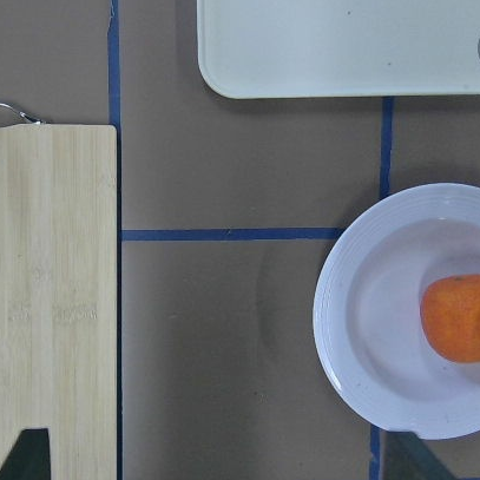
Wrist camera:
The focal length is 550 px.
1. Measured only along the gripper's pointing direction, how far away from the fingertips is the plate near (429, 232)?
322 mm
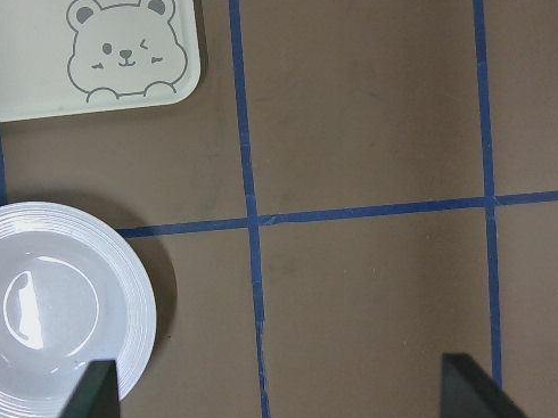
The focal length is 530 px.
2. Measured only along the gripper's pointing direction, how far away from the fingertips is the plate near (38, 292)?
358 mm
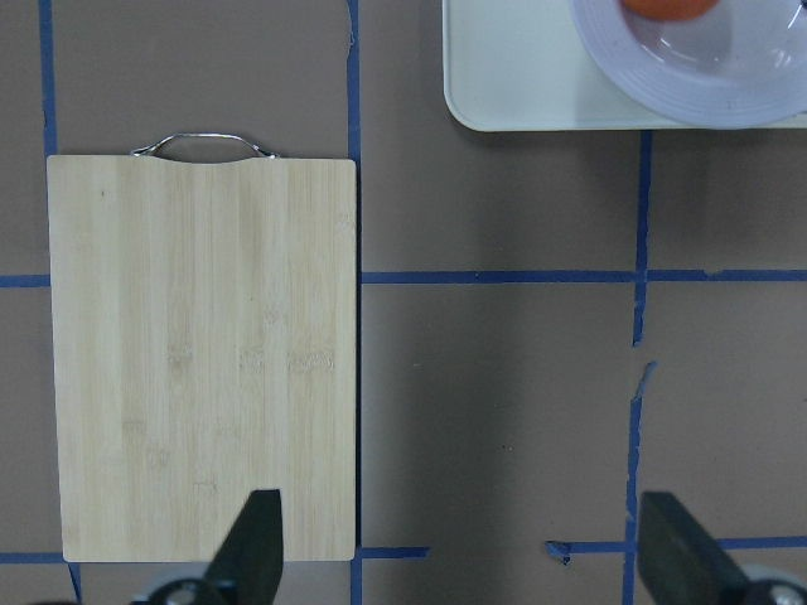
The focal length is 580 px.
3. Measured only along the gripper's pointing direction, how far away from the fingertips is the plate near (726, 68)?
317 mm
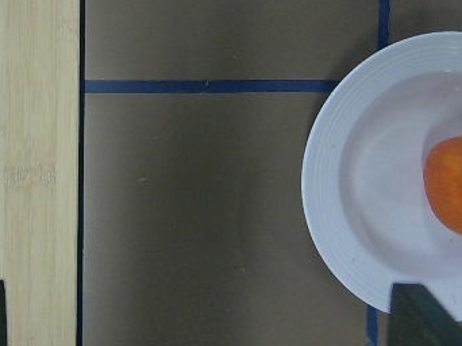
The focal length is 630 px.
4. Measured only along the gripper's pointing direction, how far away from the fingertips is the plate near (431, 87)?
324 mm
